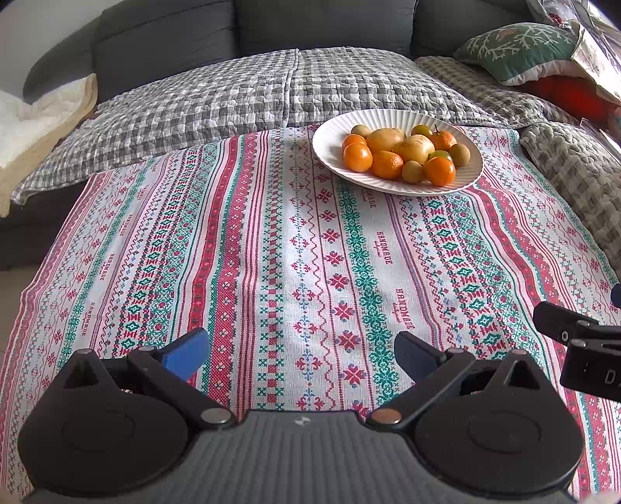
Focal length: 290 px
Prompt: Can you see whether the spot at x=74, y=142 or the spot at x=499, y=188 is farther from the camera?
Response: spot at x=74, y=142

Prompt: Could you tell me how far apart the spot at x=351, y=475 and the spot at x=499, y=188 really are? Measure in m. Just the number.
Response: 0.387

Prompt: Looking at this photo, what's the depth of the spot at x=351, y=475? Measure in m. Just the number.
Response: 0.043

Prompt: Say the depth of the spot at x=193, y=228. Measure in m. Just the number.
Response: 0.312

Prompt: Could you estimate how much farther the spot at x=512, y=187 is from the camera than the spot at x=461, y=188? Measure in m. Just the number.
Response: 0.053

